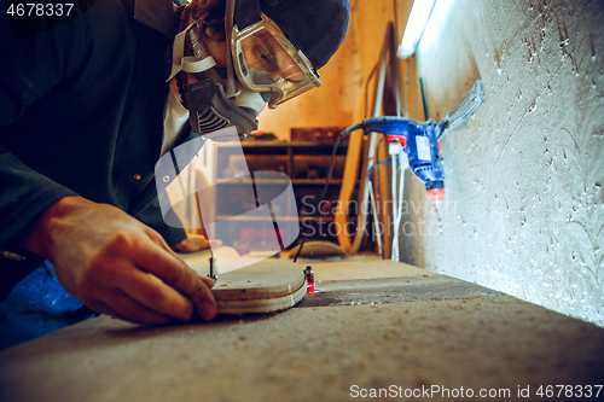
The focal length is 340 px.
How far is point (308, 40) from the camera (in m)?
0.408
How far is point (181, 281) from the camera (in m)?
0.230
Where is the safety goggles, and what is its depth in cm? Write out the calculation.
Position in the image: (271, 62)
Endpoints: (233, 28), (303, 92)
Size in the image = sqrt((303 - 233)^2 + (92 - 28)^2) = 95 px
True size: about 12.4 cm
Depth = focal length * true size / size in the image = 340 * 12.4 / 95 = 44.4 cm
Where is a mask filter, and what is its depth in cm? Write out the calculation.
Position in the image: (216, 111)
Endpoints: (186, 93), (251, 130)
Size in the image = sqrt((251 - 186)^2 + (130 - 93)^2) = 75 px
True size: about 9.7 cm
Depth = focal length * true size / size in the image = 340 * 9.7 / 75 = 44.0 cm
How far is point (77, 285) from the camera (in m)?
0.220
